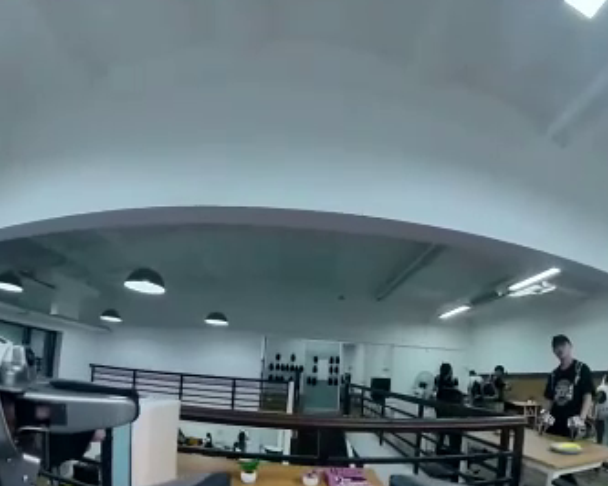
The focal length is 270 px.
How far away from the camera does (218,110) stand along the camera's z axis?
6.442ft

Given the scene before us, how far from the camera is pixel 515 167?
1.945 m

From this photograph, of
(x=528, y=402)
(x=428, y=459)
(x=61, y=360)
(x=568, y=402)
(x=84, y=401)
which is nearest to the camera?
(x=84, y=401)

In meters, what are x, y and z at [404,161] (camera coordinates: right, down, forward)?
(0.649, -0.560, 1.839)

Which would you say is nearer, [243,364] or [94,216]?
[94,216]

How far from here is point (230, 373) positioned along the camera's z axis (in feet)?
18.653

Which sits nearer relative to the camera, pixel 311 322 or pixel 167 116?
pixel 167 116

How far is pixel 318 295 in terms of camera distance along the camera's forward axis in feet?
19.879

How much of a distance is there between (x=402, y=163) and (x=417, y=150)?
0.188 meters

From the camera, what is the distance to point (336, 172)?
1.749m

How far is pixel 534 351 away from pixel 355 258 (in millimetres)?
3674

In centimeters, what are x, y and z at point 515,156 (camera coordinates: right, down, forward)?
(166.9, -81.4, 199.7)

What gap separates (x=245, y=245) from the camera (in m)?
4.590

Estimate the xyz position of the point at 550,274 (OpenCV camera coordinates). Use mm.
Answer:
(3634, 203, 3314)

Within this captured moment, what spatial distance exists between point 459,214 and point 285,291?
15.589ft

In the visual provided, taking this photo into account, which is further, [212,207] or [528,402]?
[528,402]

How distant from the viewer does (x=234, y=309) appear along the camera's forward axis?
231.31 inches

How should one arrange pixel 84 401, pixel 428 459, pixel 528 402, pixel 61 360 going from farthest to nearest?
pixel 61 360 > pixel 528 402 > pixel 428 459 > pixel 84 401

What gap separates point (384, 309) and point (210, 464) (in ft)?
18.092

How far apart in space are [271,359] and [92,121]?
591.7 centimetres

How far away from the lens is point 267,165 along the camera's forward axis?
5.739 feet

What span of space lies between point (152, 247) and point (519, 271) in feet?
20.757

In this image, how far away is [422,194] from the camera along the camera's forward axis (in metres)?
1.721
